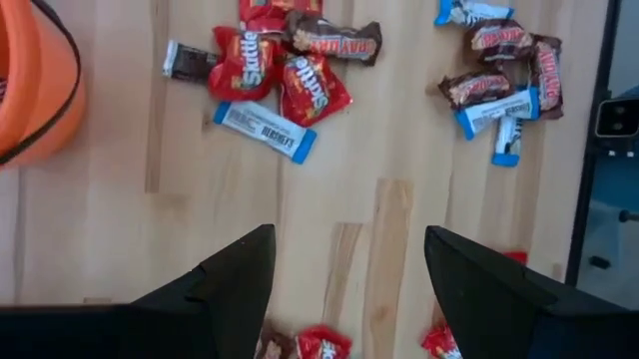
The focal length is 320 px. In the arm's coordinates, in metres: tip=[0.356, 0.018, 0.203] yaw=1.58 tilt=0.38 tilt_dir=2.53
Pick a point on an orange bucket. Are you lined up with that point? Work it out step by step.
Orange bucket: pixel (41, 68)
Where the gripper would land: (284, 192)
Error right in the picture ~ -0.131 m
Error up in the picture ~ 0.072 m
Picture right, in the arm's axes = (cos(yaw), sin(yaw)) = (cos(1.58), sin(1.58)) = (-0.009, 1.000)
Picture up, in the arm's axes = (-sin(yaw), cos(yaw)) = (-1.000, -0.009)
Move = error right * picture right + error up * picture up = -0.131 * (-0.009, 1.000) + 0.072 * (-1.000, -0.009) = (-0.071, -0.132) m
Target = tip + move = (0.356, 0.018) + (-0.071, -0.132) = (0.285, -0.114) m
Distance to move = sqrt((-0.071)**2 + (-0.132)**2) = 0.150 m
Lined up (within 0.02 m)? 0.150 >= 0.02, so no
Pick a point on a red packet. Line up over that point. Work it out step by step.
Red packet: pixel (316, 96)
Where the gripper would land: (284, 192)
Error right in the picture ~ 0.026 m
Error up in the picture ~ 0.089 m
Picture right, in the arm's axes = (cos(yaw), sin(yaw)) = (cos(1.58), sin(1.58)) = (-0.009, 1.000)
Picture up, in the arm's axes = (-sin(yaw), cos(yaw)) = (-1.000, -0.009)
Move = error right * picture right + error up * picture up = 0.026 * (-0.009, 1.000) + 0.089 * (-1.000, -0.009) = (-0.089, 0.025) m
Target = tip + move = (0.356, 0.018) + (-0.089, 0.025) = (0.267, 0.043) m
Distance to move = sqrt((-0.089)**2 + 0.025**2) = 0.092 m
Lined up to begin with (within 0.02 m)? 0.092 >= 0.02, so no
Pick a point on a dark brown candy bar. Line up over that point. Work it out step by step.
Dark brown candy bar: pixel (314, 36)
Where the gripper would land: (284, 192)
Error right in the picture ~ 0.024 m
Error up in the picture ~ 0.142 m
Picture right, in the arm's axes = (cos(yaw), sin(yaw)) = (cos(1.58), sin(1.58)) = (-0.009, 1.000)
Picture up, in the arm's axes = (-sin(yaw), cos(yaw)) = (-1.000, -0.009)
Move = error right * picture right + error up * picture up = 0.024 * (-0.009, 1.000) + 0.142 * (-1.000, -0.009) = (-0.142, 0.023) m
Target = tip + move = (0.356, 0.018) + (-0.142, 0.023) = (0.214, 0.041) m
Distance to move = sqrt((-0.142)**2 + 0.023**2) = 0.144 m
Lined up to begin with (within 0.02 m)? 0.144 >= 0.02, so no
